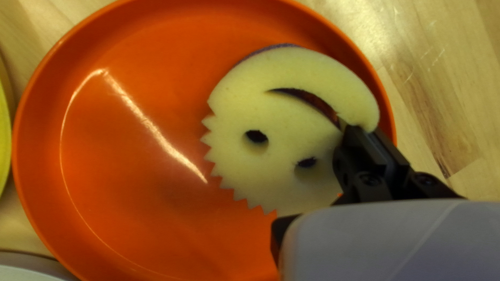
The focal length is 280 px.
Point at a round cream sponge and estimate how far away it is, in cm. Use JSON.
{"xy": [292, 124], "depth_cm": 15.0}
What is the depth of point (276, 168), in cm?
16.5
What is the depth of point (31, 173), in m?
0.174
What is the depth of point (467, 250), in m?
0.065
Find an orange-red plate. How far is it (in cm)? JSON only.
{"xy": [141, 218], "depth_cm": 21.5}
